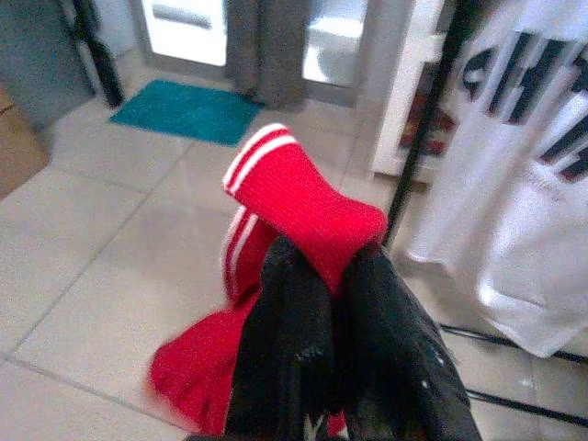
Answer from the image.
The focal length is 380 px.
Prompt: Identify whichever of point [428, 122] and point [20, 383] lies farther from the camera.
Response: point [20, 383]

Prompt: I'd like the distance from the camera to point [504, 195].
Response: 518 mm

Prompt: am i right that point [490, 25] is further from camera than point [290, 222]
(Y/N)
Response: Y

